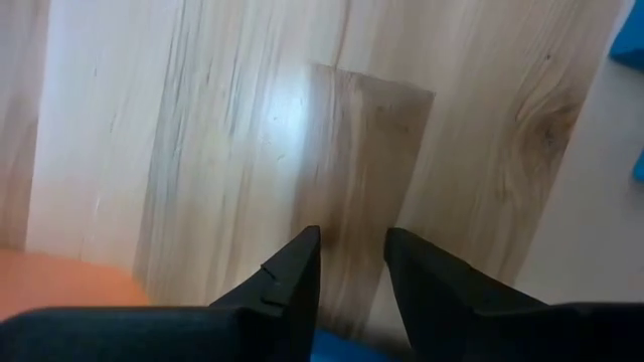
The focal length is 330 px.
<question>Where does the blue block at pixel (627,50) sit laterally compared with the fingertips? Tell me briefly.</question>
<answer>Something like 2.9 inches to the right.</answer>
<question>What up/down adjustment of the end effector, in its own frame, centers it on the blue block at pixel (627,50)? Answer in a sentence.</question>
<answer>Shift 2.3 inches up to line up.</answer>
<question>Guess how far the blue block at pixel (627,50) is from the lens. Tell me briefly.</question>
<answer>3.5 inches.</answer>
